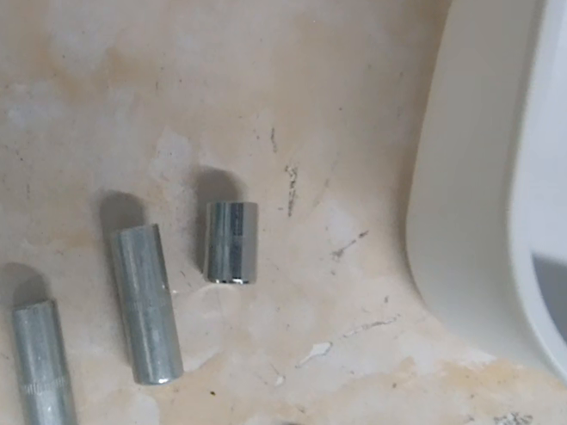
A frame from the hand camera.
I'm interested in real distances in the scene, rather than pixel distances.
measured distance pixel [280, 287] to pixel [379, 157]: 5.8 centimeters
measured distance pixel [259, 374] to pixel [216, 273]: 4.1 centimeters
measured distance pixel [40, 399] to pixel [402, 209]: 14.3 centimeters
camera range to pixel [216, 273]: 19.0 centimeters
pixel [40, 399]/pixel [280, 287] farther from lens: Pixel [280, 287]
